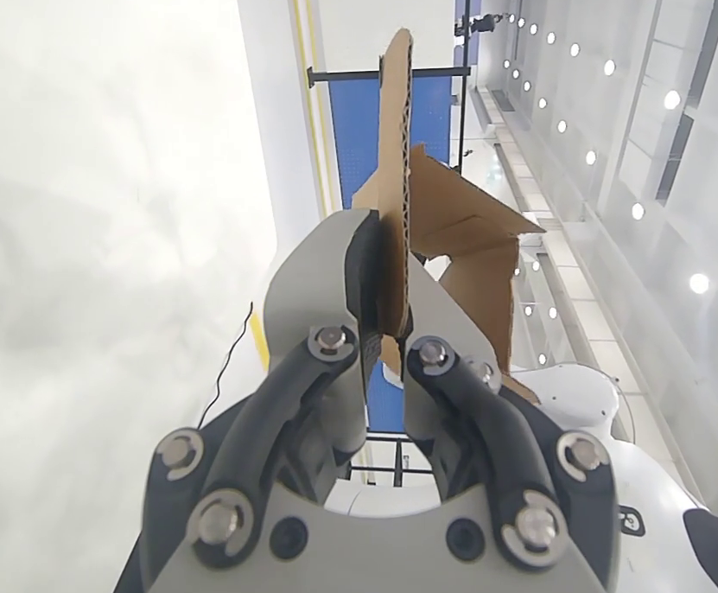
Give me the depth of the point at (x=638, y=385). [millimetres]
5024 millimetres.
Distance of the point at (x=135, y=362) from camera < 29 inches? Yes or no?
Yes.
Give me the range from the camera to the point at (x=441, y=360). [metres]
0.088 metres.
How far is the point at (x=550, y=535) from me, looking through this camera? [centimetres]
5.8 centimetres.
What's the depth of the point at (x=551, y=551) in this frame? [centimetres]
5.7 centimetres.
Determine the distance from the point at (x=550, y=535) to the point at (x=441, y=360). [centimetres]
3.7 centimetres.
